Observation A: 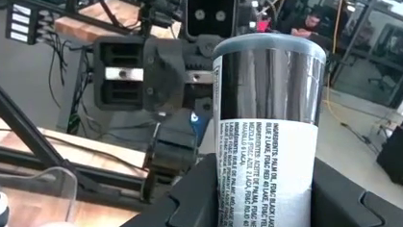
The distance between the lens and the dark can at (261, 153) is 0.08 m.
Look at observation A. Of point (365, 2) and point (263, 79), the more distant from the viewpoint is point (365, 2).
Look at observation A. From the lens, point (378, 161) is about 3.41 m away.
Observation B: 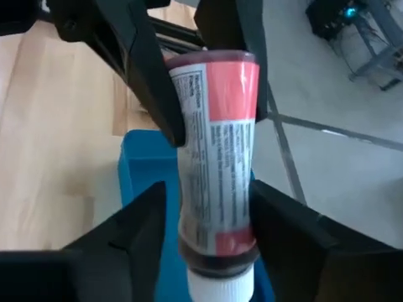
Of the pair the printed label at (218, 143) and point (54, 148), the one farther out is point (54, 148).
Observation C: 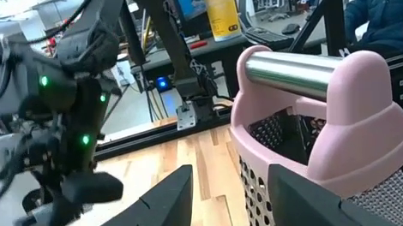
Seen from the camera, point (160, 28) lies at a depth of 0.61 m.
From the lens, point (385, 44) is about 1.34 m away.
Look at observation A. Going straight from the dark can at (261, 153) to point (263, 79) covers 0.02 m.
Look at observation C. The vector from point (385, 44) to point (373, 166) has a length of 1.49 m.
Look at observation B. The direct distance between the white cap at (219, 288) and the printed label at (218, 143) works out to 0.05 m.
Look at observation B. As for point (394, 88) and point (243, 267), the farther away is point (394, 88).
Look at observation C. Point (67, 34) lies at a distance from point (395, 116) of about 0.40 m.
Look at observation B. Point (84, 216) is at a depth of 0.33 m.
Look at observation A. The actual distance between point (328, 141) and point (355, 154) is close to 0.34 m.
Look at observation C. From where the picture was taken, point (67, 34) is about 0.39 m away.
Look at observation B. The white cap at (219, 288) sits 0.10 m from the camera.
